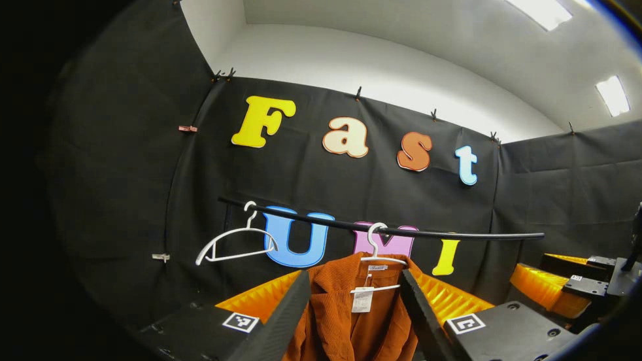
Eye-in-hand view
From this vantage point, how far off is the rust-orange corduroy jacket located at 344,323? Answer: About 13.5 in.
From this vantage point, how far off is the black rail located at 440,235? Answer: About 14.3 in.
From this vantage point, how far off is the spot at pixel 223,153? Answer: About 39.6 in.
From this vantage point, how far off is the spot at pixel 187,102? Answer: About 36.9 in.
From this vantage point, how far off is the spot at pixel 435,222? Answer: About 36.2 in.
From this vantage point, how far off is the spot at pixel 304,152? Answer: About 41.0 in.
